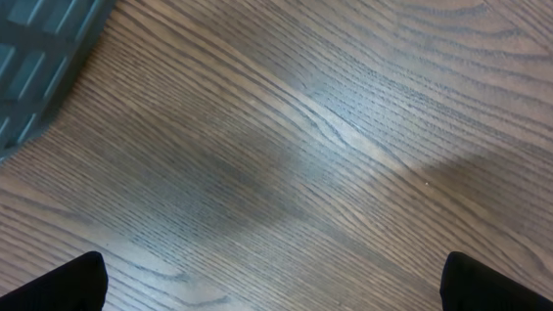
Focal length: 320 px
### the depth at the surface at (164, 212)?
23.3 centimetres.

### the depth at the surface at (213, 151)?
22.9 centimetres.

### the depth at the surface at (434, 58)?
23.2 centimetres.

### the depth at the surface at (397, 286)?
25.6 centimetres.

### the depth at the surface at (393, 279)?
25.4 centimetres.

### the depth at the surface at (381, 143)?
23.8 centimetres.

